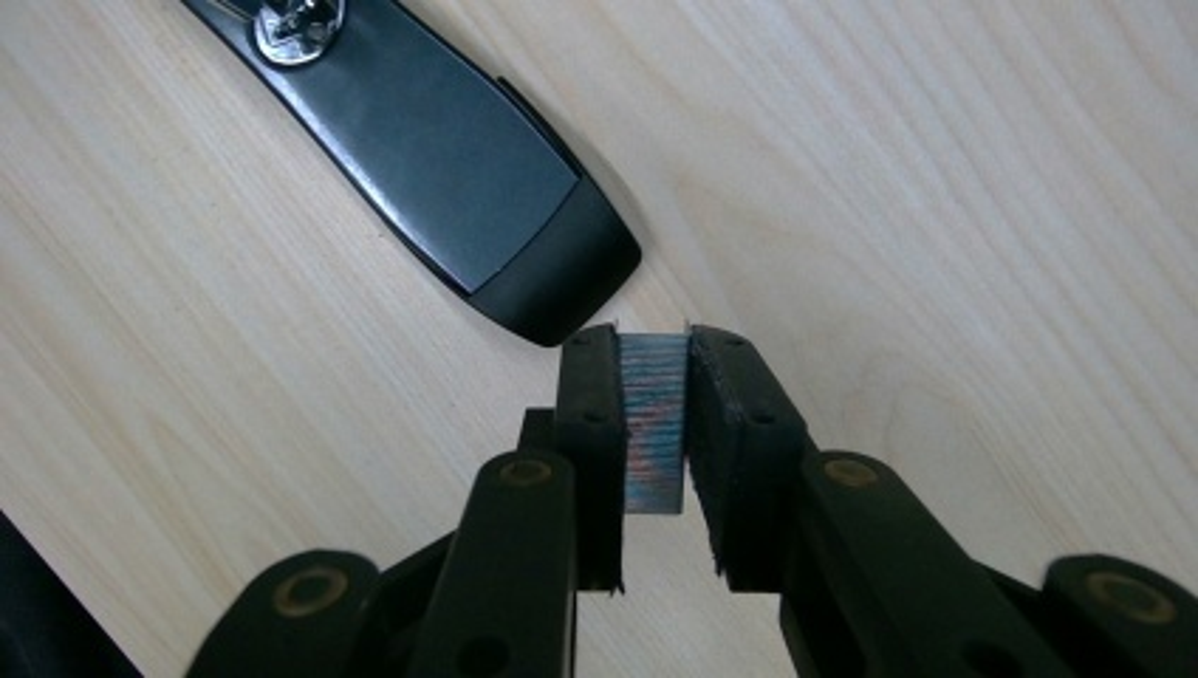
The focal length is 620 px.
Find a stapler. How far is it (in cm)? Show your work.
Pixel: (428, 156)
Edge pixels: (357, 188), (477, 68)
Size in the image = √((477 - 357)² + (188 - 68)²) = 170 px
Actual size ≈ 4.5 cm
Depth = focal length × actual size / size in the image = 620 × 4.5 / 170 = 16.4 cm
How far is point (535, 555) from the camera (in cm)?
5.8
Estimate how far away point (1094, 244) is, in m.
0.166
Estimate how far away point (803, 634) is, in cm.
6.9
